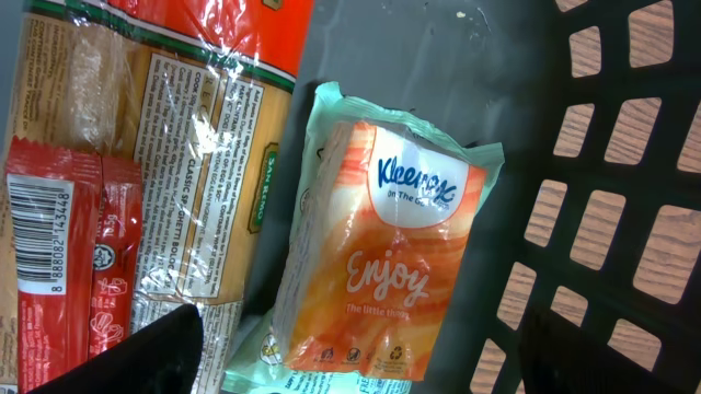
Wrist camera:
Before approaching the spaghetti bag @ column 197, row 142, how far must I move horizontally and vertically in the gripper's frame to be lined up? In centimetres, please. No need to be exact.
Go 5 cm to the left and 4 cm up.

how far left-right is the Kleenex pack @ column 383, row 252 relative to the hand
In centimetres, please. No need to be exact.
Should be 1 cm to the right.

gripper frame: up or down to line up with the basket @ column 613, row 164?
For pointing at the basket @ column 613, row 164, the required vertical shift in the tool frame is up.

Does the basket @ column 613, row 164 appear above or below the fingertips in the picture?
In the picture, the basket @ column 613, row 164 is above the fingertips.

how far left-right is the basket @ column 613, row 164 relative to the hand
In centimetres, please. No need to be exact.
Should be 9 cm to the right.

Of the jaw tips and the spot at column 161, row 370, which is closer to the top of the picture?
The jaw tips are nearer the top of the picture than the spot at column 161, row 370.

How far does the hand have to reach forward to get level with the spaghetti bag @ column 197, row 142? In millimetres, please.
Approx. 38 mm.

